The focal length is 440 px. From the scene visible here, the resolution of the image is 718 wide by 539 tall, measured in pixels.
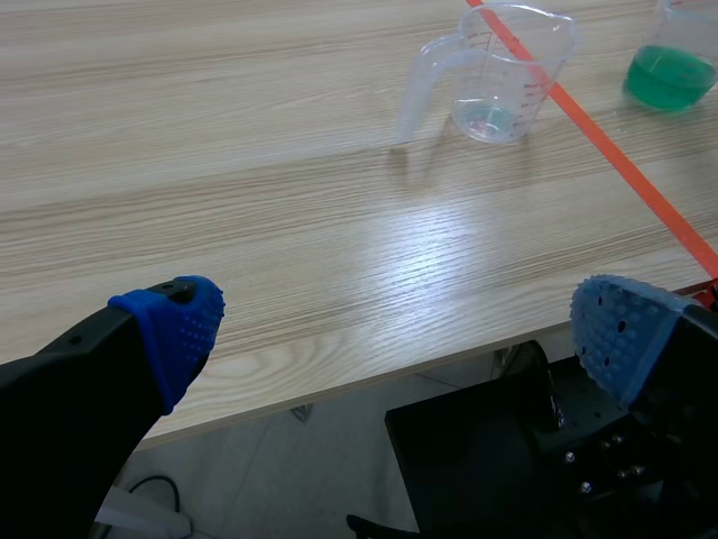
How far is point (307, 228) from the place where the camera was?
33.2cm

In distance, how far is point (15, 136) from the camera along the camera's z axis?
375 mm

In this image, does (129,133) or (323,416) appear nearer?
(129,133)

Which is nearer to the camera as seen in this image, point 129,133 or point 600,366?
point 600,366

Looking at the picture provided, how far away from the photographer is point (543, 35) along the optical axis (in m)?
0.365

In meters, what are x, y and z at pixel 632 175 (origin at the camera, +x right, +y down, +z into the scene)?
(0.234, -0.089, 0.380)

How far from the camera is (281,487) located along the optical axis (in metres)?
0.856

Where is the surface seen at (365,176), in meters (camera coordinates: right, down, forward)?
(0.002, -0.084, 0.365)

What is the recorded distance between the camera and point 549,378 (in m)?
0.473

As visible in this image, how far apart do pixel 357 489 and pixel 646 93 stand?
0.790 metres

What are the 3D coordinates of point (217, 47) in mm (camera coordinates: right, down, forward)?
(-155, -246, 467)

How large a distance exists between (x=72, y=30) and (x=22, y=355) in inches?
15.37

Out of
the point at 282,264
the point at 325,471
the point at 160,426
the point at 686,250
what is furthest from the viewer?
the point at 325,471

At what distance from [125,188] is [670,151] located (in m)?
0.475

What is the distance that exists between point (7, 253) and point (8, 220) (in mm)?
32

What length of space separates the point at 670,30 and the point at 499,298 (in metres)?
0.306

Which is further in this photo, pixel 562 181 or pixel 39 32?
pixel 39 32

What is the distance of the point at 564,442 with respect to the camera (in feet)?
1.517

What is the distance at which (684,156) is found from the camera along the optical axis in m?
0.397

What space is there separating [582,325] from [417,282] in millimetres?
206

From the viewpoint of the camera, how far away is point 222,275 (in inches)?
12.03

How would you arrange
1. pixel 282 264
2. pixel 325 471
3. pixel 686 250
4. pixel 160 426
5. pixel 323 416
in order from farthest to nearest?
pixel 323 416 → pixel 325 471 → pixel 686 250 → pixel 282 264 → pixel 160 426

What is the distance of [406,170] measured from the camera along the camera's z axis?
372 millimetres
